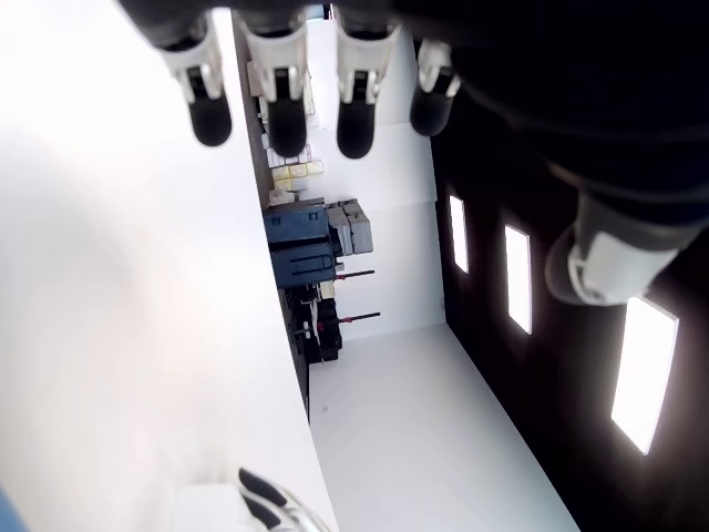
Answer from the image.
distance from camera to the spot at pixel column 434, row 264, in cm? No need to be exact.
505cm.
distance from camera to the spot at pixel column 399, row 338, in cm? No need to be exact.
507cm.
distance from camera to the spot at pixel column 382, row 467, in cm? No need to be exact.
345cm.
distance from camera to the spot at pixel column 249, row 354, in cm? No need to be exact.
38cm.
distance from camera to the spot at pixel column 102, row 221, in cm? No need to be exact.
16cm.
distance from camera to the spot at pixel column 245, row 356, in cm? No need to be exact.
36cm.
